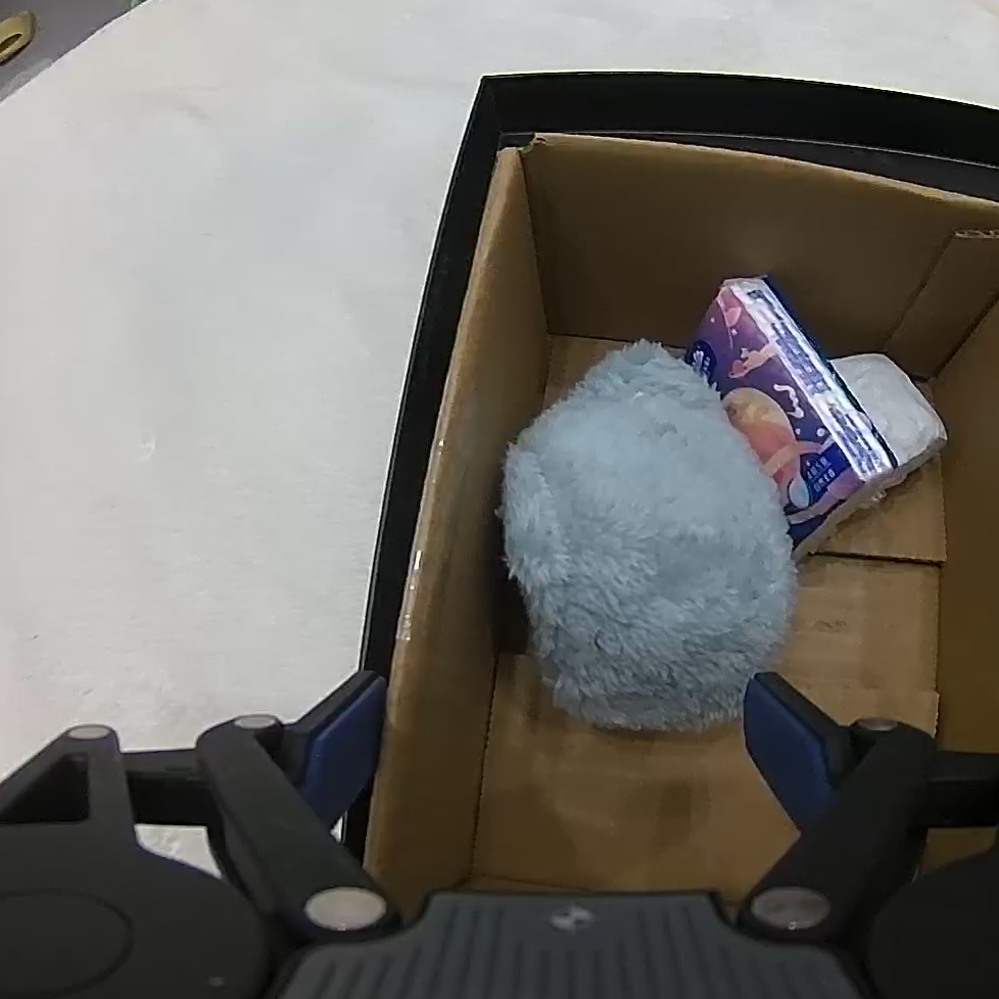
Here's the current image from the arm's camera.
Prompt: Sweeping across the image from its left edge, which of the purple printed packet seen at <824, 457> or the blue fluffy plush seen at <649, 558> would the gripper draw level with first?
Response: the blue fluffy plush

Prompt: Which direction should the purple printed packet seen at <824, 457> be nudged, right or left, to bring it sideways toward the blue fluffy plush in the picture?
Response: left

